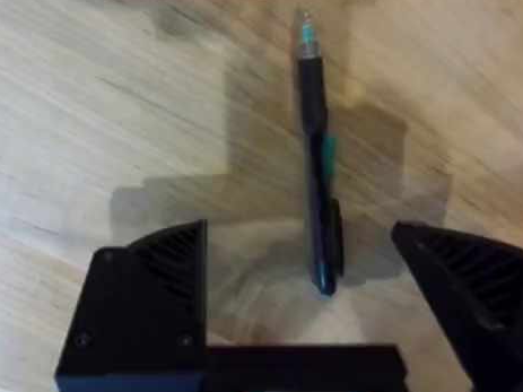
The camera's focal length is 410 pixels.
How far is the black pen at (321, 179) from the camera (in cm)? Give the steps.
True size ≈ 14.4 cm
Opposite edges: (309, 15), (330, 295)
Size in pixels = √((330 - 309)² + (295 - 15)²) = 281 px
Depth = focal length · true size / size in pixels = 410 · 14.4 / 281 = 21.0 cm
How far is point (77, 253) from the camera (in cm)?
21.2
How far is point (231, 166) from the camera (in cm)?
20.5
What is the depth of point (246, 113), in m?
0.197
